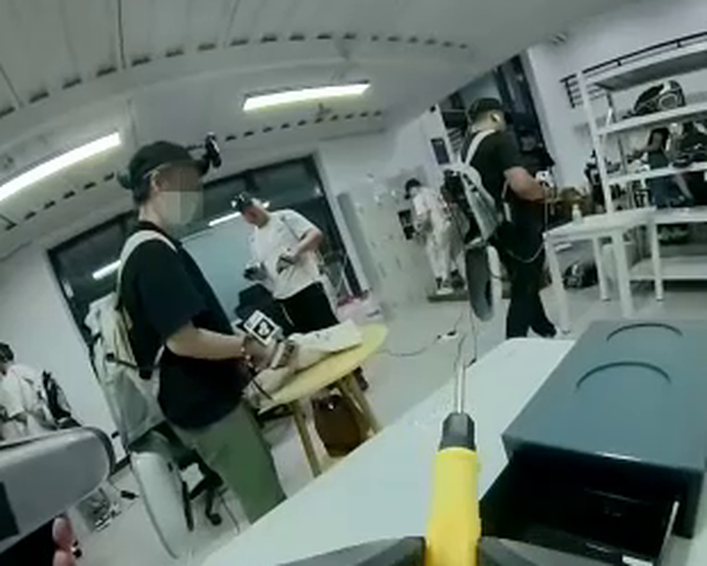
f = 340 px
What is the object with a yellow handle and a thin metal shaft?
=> It is a screwdriver.
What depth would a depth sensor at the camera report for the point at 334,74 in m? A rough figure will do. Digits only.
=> 3.7
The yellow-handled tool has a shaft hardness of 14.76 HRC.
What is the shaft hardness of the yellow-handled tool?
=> The shaft hardness is 14.76 HRC.
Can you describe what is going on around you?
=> I'm in a bright indoor workspace where several people in caps are standing and handling things, some of them wearing backpacks. In front of me is a white table with a dark blue-grey box on it, and I'm holding a yellow-handled tool. A round wooden table and white shelves stand further back.
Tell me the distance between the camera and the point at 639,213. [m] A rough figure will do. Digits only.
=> 2.0
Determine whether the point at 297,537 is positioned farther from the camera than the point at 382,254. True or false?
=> false
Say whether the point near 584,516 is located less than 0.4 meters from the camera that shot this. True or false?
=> true
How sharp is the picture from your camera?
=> Rather soft and blurry.
